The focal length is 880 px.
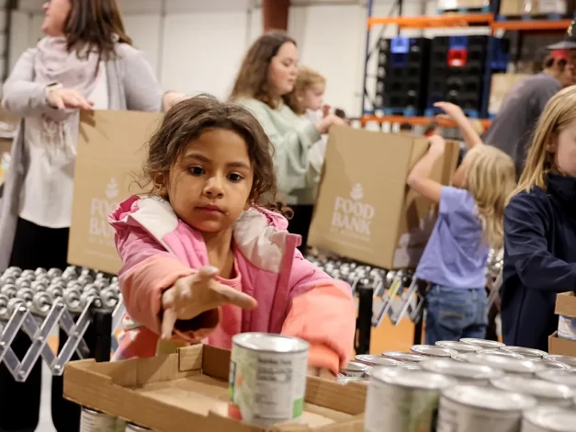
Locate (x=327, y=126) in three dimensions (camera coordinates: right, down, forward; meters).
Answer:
(0.17, -0.39, 3.79)

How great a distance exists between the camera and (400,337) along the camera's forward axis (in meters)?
6.28

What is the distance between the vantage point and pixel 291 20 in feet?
45.0

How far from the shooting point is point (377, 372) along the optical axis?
104cm

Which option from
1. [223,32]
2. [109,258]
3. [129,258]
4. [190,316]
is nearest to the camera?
[190,316]

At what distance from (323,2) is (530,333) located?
11.5m

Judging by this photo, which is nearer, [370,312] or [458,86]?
[370,312]

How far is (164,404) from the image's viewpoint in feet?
3.61

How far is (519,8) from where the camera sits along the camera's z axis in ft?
24.6

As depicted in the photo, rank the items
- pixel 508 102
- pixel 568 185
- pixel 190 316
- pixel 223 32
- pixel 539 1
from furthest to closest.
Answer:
pixel 223 32
pixel 539 1
pixel 508 102
pixel 568 185
pixel 190 316

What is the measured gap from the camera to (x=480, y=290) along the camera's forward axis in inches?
150

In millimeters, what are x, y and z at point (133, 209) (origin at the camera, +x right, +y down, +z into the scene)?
(-284, -13, 1617)

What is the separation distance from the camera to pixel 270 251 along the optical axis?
1.58 metres

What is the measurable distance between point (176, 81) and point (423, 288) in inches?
483

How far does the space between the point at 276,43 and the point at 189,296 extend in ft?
9.13

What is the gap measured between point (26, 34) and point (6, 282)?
15.3m

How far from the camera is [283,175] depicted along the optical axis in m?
3.65

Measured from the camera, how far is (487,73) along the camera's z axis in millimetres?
7683

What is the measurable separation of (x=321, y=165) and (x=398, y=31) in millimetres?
5934

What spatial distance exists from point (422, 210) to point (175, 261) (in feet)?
7.85

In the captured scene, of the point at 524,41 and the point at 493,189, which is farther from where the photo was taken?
the point at 524,41

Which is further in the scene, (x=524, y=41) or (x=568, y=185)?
(x=524, y=41)

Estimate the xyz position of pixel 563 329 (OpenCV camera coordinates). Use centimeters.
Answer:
(65, 27, 206)
